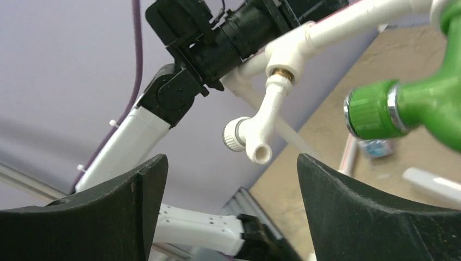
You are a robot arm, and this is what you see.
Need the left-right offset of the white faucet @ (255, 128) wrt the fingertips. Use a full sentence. In the left-right direction, the white faucet @ (255, 128) is displaced from the claw by 2.1 centimetres to the right.
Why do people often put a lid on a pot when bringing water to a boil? A lid traps heat and steam, so the water boils sooner.
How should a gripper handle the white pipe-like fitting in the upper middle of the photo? Grip it firmly but gently around a straight section of the tube, avoiding knocks against the other robot arm.
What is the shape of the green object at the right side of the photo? It is a curved, rounded tube with a wider, ridged end.
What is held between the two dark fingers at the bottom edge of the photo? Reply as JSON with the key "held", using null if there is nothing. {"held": null}
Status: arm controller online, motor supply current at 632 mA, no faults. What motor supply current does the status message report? The reported motor supply current is 632 mA.
